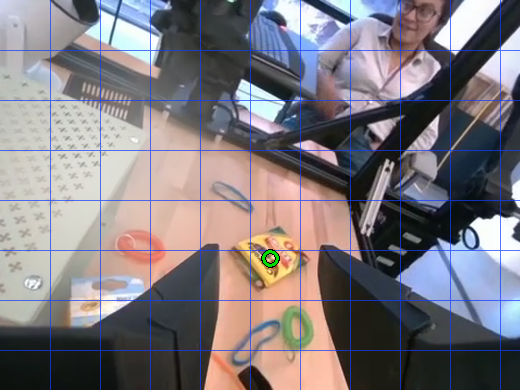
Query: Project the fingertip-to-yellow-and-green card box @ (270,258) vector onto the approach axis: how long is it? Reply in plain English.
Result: The yellow-and-green card box @ (270,258) lies ahead of the gripper tips, along the gripper axis, by 12.9 inches.
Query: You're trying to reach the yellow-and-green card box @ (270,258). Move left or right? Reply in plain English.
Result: With respect to the fingers, the yellow-and-green card box @ (270,258) is located on the right.
